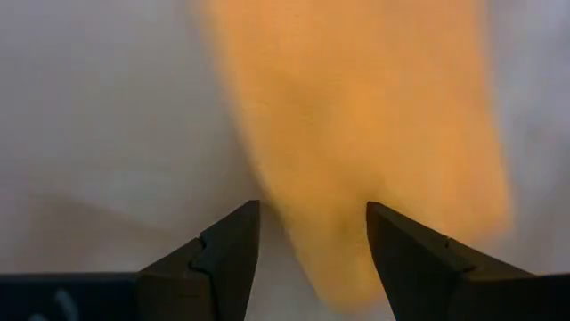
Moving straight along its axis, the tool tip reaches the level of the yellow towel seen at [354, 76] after 0.9 inches.
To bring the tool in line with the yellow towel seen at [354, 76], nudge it right.
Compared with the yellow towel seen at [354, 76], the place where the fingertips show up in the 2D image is lower.
